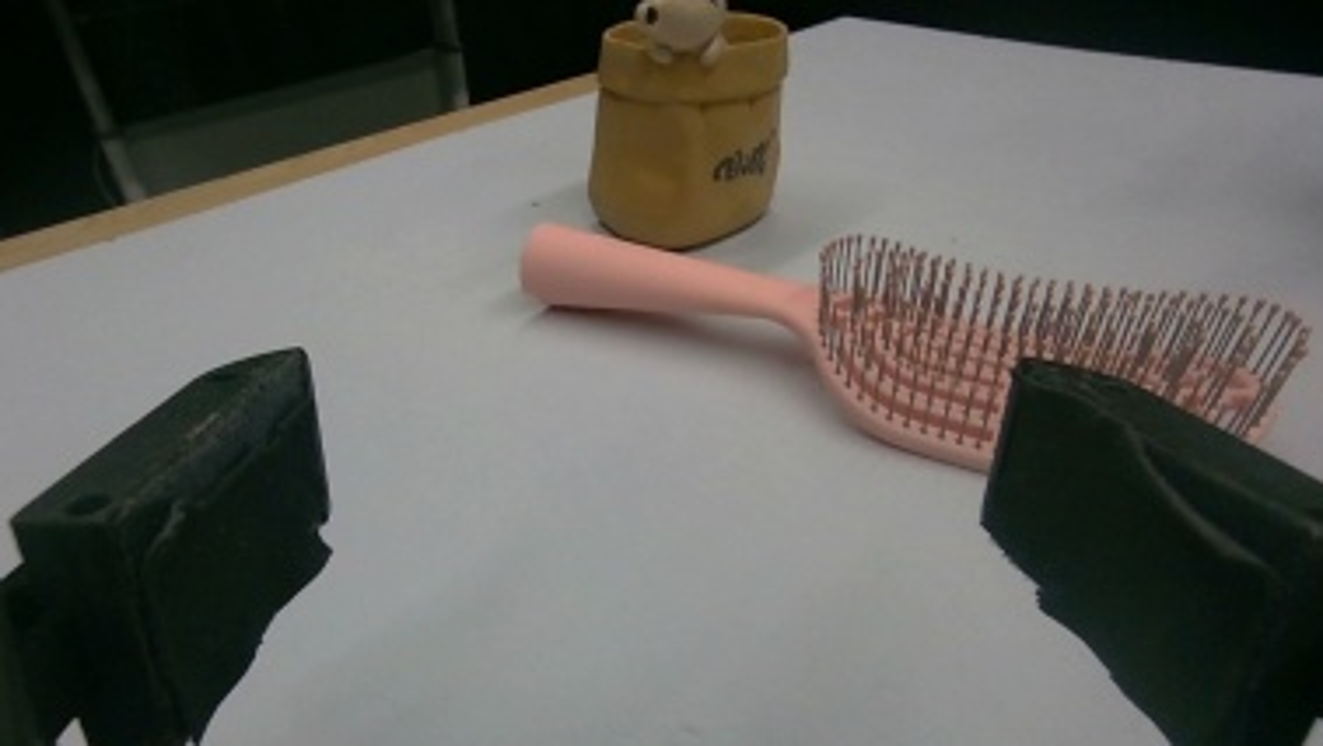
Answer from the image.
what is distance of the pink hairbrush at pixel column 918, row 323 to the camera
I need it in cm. approximately 24.6 cm
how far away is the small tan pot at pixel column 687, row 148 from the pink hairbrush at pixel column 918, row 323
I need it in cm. approximately 11.4 cm
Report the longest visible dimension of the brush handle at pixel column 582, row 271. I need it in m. approximately 0.102 m
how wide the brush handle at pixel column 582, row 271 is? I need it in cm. approximately 2.2 cm
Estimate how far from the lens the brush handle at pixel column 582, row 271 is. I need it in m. approximately 0.272 m
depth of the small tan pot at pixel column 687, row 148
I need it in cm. approximately 29.6 cm
